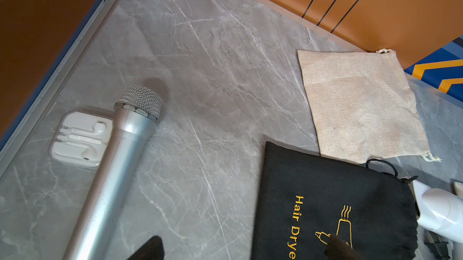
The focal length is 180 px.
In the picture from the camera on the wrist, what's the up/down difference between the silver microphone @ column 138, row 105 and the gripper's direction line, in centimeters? up by 3.6
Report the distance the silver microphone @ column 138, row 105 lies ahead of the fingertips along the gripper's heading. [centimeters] 13.6
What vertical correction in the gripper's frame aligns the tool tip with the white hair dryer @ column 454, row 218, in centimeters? down by 11.7
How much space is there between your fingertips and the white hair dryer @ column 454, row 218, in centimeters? 34.8
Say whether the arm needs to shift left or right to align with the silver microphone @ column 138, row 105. left
